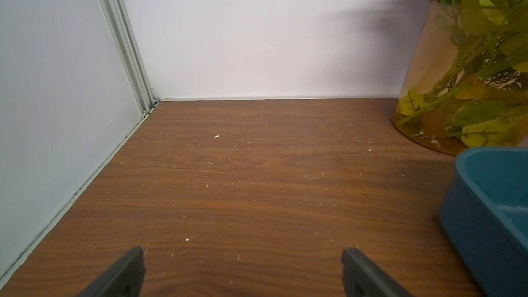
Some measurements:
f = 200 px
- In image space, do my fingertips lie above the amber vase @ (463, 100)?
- No.
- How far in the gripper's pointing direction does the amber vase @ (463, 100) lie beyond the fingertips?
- 19.2 cm.
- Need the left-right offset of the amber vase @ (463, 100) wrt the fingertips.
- 29.0 cm to the right.
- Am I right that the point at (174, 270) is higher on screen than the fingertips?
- No.
